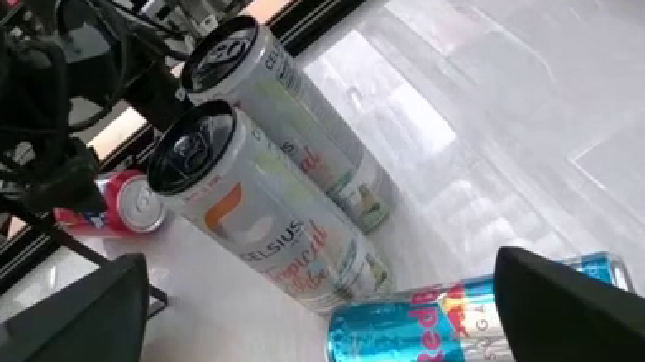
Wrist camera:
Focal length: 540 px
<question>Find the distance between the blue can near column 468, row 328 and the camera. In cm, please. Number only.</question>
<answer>23.5</answer>
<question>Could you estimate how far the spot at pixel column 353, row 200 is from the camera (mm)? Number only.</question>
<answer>340</answer>
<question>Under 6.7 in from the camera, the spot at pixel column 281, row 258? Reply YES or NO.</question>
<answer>NO</answer>
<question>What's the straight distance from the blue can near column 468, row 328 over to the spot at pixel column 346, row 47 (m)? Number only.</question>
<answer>0.349</answer>
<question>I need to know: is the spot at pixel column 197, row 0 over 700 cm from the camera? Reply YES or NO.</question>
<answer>NO</answer>
